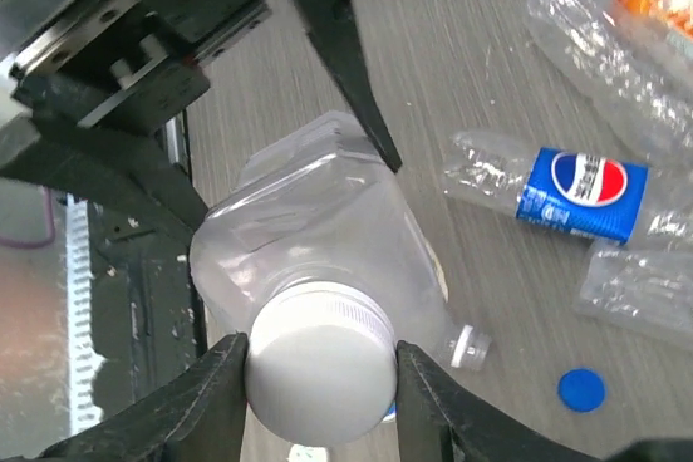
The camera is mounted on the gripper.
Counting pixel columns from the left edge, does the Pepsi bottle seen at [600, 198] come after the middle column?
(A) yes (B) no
A
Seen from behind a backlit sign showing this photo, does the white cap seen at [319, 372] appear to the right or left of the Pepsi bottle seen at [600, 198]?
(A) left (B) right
B
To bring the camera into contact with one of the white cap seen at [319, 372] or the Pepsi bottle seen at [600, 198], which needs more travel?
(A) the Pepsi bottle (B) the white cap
A
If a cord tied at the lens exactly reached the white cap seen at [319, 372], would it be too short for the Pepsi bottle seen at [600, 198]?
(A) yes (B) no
A
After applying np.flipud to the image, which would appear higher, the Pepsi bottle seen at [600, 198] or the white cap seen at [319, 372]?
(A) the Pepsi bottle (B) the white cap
B
